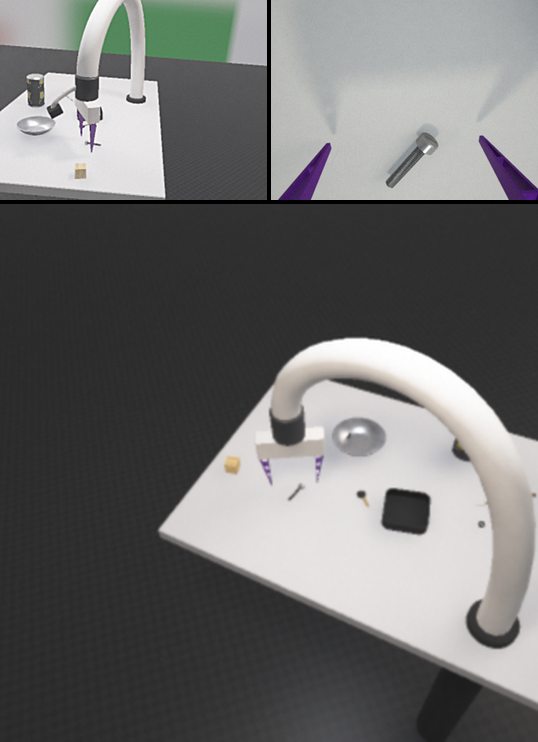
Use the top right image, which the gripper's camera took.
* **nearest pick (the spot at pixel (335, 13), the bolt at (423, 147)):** The spot at pixel (335, 13).
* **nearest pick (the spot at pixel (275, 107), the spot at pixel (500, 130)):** The spot at pixel (275, 107).
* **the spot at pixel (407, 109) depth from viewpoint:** 14.1 centimetres.
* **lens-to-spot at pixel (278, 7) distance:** 10.8 centimetres.
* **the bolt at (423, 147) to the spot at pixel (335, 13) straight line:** 9.8 centimetres.
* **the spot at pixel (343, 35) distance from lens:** 11.7 centimetres.
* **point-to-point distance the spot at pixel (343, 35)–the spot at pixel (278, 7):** 3.5 centimetres.
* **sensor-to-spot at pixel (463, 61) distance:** 12.9 centimetres.
